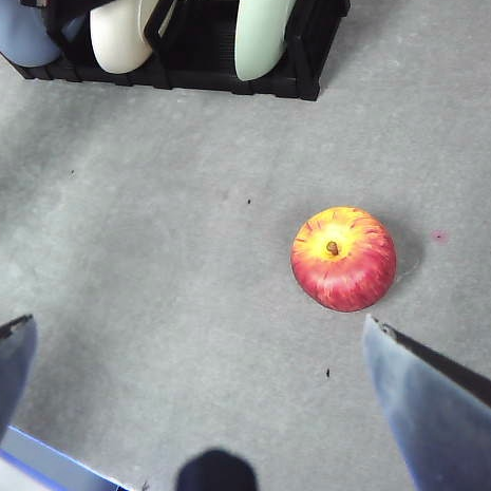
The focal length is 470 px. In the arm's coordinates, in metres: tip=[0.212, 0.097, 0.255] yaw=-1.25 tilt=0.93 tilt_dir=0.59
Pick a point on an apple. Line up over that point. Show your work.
Apple: pixel (342, 248)
Spot straight below the gripper: (323, 436)
Offset right in the picture ≈ 0.032 m
Offset up in the picture ≈ 0.110 m
Picture right, in the arm's axes = (cos(yaw), sin(yaw)) = (cos(-1.25), sin(-1.25)) = (0.315, -0.949)
Picture up, in the arm's axes = (-sin(yaw), cos(yaw)) = (0.949, 0.315)
Move = offset right × picture right + offset up × picture up = 0.032 × (0.315, -0.949) + 0.110 × (0.949, 0.315) = (0.114, 0.004) m
Goal = tip + move = (0.212, 0.097) + (0.114, 0.004) = (0.326, 0.101) m
Length of the move = √(0.114² + 0.004²) = 0.114 m
Lined up before the move (within 0.02 m)? 0.114 ≥ 0.02, so no
